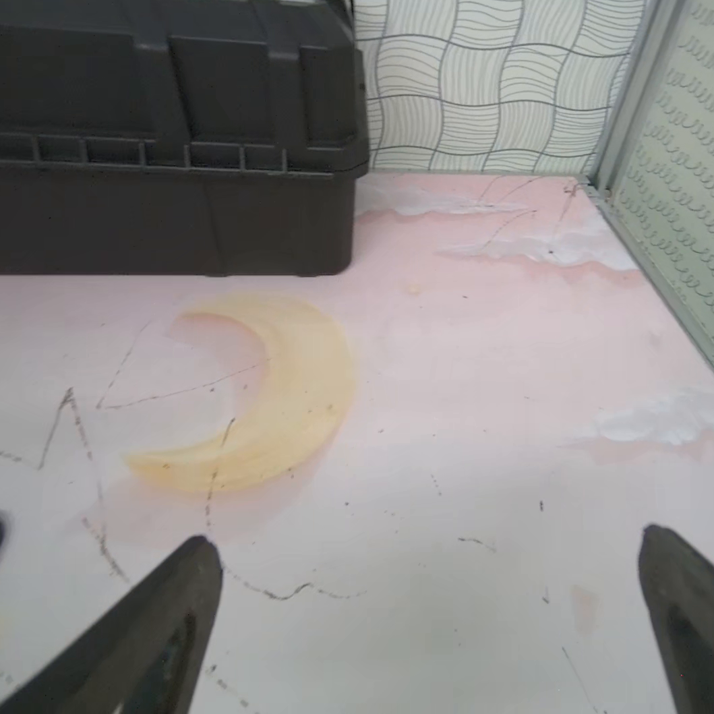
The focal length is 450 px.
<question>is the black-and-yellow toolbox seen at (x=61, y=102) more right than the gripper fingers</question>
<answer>Nope</answer>
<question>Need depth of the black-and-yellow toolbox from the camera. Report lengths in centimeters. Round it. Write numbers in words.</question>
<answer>Twenty-six centimetres</answer>
